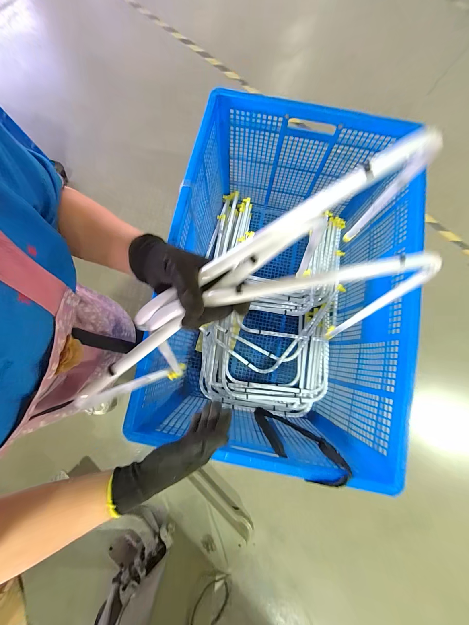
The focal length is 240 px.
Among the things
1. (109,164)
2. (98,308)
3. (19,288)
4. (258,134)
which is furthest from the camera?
(109,164)

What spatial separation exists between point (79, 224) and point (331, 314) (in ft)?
3.501

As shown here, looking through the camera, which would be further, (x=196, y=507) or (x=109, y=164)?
(x=109, y=164)

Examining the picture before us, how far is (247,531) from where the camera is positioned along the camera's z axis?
3.655 ft

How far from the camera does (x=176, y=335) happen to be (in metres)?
0.901

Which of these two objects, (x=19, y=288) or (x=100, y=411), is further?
(x=100, y=411)

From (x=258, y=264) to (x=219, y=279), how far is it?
48 mm

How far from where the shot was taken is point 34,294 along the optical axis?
0.223 meters

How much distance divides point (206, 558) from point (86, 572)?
0.687 m

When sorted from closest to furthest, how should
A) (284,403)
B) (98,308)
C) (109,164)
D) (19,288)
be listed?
(19,288) → (98,308) → (284,403) → (109,164)

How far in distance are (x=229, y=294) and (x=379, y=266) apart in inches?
7.86

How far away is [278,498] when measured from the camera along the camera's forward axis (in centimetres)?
140.0

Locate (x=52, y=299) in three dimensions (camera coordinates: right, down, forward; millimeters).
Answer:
(-183, -13, 243)

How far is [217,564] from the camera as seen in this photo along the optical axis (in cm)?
100.7

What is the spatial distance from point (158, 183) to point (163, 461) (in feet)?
5.840

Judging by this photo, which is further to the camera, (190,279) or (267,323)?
(267,323)

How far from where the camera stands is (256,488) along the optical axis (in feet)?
4.717

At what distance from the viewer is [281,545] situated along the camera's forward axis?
4.010 ft

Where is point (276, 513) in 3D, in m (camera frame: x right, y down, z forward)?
(0.231, 1.116, 1.338)

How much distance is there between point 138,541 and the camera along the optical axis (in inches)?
41.68

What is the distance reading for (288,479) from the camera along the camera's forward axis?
1.491 meters

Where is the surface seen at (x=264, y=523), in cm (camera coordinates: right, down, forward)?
(16.3, 113.3, 129.1)

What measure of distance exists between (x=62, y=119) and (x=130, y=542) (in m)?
2.588
